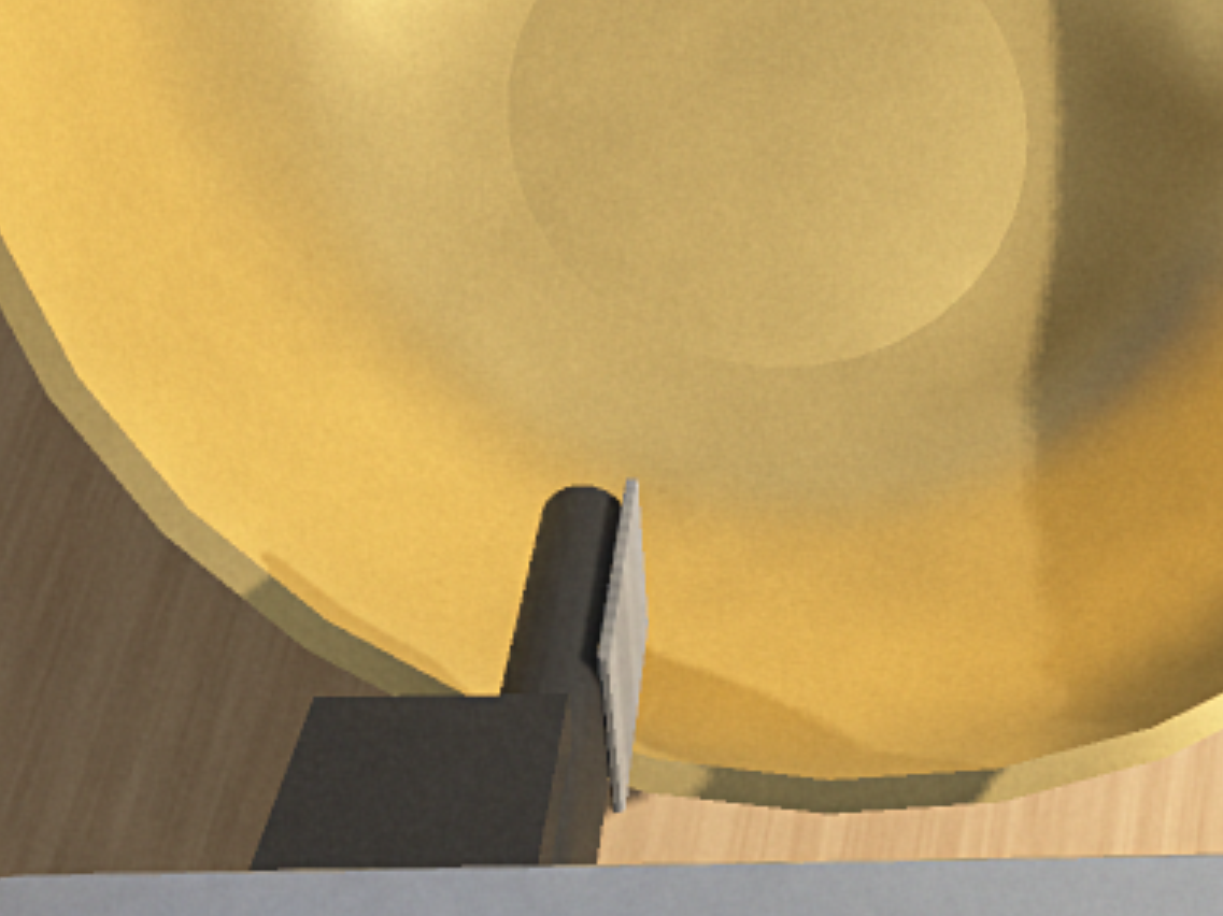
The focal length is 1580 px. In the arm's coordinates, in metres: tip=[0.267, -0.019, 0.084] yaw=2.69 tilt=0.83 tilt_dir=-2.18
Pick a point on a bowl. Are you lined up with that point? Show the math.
Bowl: at (776, 69)
Going straight down, the gripper lands at: (847, 610)
Offset right in the image ≈ -0.006 m
Offset up in the image ≈ 0.081 m
Image right, in the arm's axes = (cos(yaw), sin(yaw)) = (cos(2.69), sin(2.69)) = (-0.900, 0.436)
Image up, in the arm's axes = (-sin(yaw), cos(yaw)) = (-0.436, -0.900)
Move = offset right × image right + offset up × image up = -0.006 × (-0.900, 0.436) + 0.081 × (-0.436, -0.900) = (-0.030, -0.076) m
Goal = tip + move = (0.267, -0.019) + (-0.030, -0.076) = (0.237, -0.095) m
Distance to move = √((-0.030)² + (-0.076)²) = 0.082 m
Lined up (within 0.02 m)? 0.082 ≥ 0.02, so no
